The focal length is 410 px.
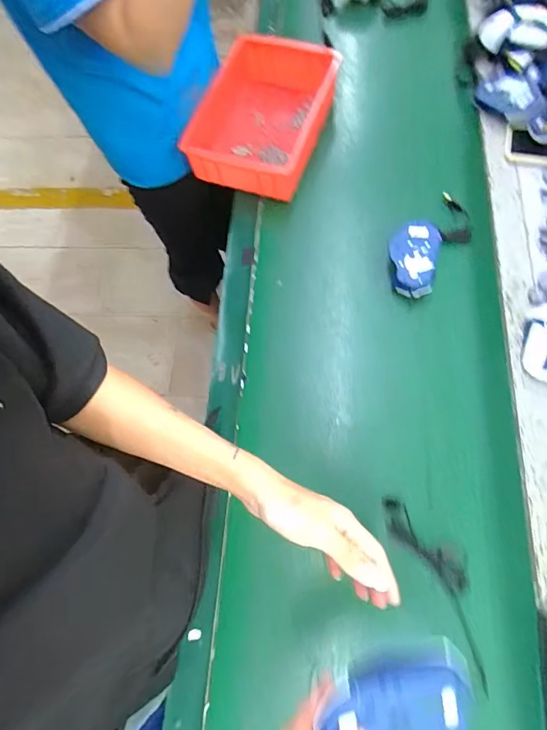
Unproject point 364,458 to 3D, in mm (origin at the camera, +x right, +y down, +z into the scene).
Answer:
(132, 134, 586)

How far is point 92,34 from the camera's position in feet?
1.568

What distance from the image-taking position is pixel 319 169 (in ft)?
2.599

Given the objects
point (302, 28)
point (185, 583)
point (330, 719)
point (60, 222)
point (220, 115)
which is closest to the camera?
point (330, 719)

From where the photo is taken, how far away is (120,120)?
64.8 cm

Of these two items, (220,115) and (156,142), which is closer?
(156,142)

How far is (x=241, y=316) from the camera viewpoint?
67.1 cm

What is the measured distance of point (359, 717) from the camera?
30.3 centimetres

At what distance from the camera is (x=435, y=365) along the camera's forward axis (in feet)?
1.900

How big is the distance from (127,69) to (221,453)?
0.558 m

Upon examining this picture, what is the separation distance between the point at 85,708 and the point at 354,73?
40.24 inches

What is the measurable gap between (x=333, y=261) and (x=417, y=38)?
592mm

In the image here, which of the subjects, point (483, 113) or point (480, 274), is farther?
point (483, 113)

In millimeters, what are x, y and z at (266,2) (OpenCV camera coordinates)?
(-15, -861, 928)

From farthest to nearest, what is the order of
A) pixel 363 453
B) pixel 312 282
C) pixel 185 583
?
pixel 312 282 > pixel 363 453 > pixel 185 583

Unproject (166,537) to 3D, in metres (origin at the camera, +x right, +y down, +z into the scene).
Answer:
(-0.099, 0.159, 0.391)

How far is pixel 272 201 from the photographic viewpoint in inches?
28.73

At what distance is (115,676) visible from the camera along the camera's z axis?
0.345 meters

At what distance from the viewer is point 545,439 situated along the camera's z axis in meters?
0.550

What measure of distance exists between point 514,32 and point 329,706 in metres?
1.004

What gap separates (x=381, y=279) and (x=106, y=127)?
0.512 m

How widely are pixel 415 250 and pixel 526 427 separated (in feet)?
0.987

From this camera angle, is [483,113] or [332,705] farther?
[483,113]
